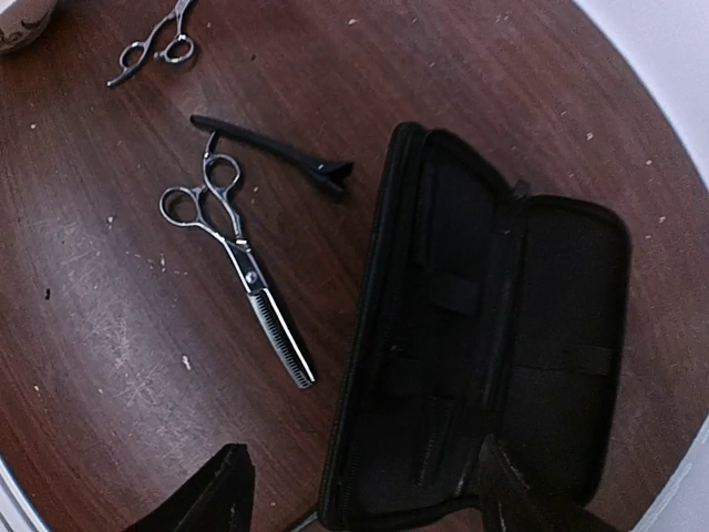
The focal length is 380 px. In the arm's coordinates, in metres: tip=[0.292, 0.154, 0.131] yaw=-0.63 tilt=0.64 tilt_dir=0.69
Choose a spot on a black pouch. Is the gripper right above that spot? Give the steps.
Black pouch: pixel (489, 333)
Where the gripper would land: (338, 416)
Error right in the picture ≈ 0.096 m
Error up in the picture ≈ 0.035 m
Picture right, in the arm's axes = (cos(yaw), sin(yaw)) = (cos(-0.63), sin(-0.63)) = (0.808, -0.589)
Picture up, in the arm's axes = (-sin(yaw), cos(yaw)) = (0.589, 0.808)
Move = error right × picture right + error up × picture up = 0.096 × (0.808, -0.589) + 0.035 × (0.589, 0.808) = (0.098, -0.028) m
New position = tip + move = (0.292, 0.154) + (0.098, -0.028) = (0.390, 0.126) m
Distance to move = √(0.098² + (-0.028)²) = 0.102 m
Lined up (within 0.02 m)? 0.102 ≥ 0.02, so no
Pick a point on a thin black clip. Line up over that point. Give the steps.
Thin black clip: pixel (328, 174)
Where the gripper would land: (338, 416)
Error right in the picture ≈ -0.001 m
Error up in the picture ≈ 0.130 m
Picture right, in the arm's axes = (cos(yaw), sin(yaw)) = (cos(-0.63), sin(-0.63)) = (0.808, -0.589)
Picture up, in the arm's axes = (-sin(yaw), cos(yaw)) = (0.589, 0.808)
Move = error right × picture right + error up × picture up = -0.001 × (0.808, -0.589) + 0.130 × (0.589, 0.808) = (0.076, 0.106) m
New position = tip + move = (0.292, 0.154) + (0.076, 0.106) = (0.368, 0.260) m
Distance to move = √(0.076² + 0.106²) = 0.130 m
Lined up already (within 0.02 m)? 0.130 ≥ 0.02, so no
